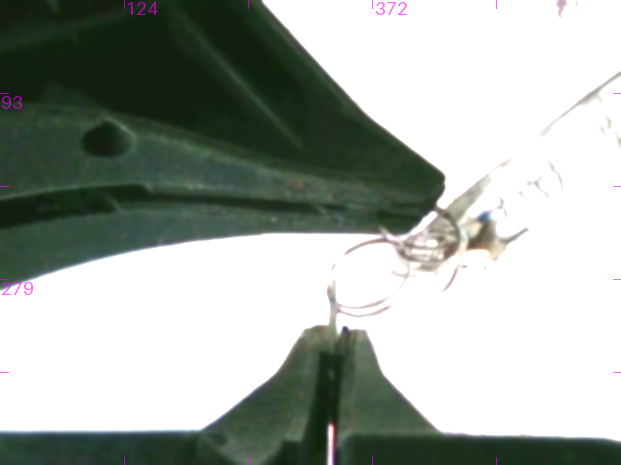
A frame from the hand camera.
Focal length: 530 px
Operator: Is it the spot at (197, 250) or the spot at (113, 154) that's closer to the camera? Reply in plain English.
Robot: Checking the spot at (197, 250) against the spot at (113, 154), the one with less depth is the spot at (113, 154).
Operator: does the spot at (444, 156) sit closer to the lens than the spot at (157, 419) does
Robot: Yes.
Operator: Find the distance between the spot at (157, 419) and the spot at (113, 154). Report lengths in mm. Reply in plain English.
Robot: The straight-line distance between the spot at (157, 419) and the spot at (113, 154) is 662 millimeters.
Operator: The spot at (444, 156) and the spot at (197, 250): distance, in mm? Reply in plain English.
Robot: The estimated distance from the spot at (197, 250) to the spot at (444, 156) is 462 millimeters.
